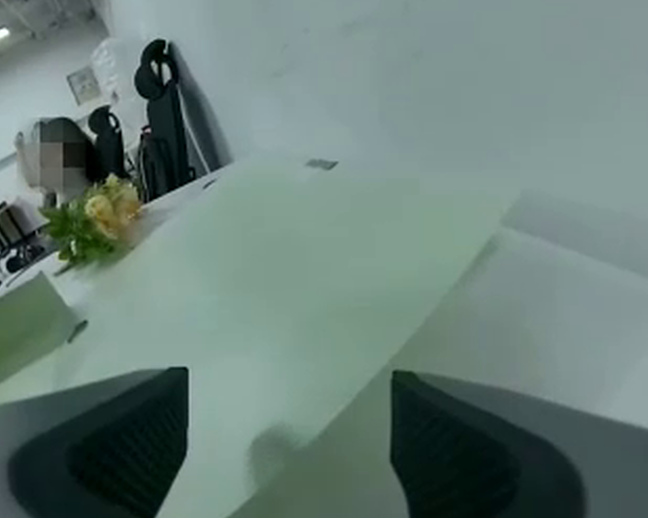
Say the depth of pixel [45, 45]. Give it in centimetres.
316.1 centimetres.
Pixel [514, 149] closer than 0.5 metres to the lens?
Yes.
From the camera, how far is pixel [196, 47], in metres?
0.651 metres.
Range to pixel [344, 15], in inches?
9.9 inches.
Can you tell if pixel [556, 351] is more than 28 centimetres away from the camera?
No.
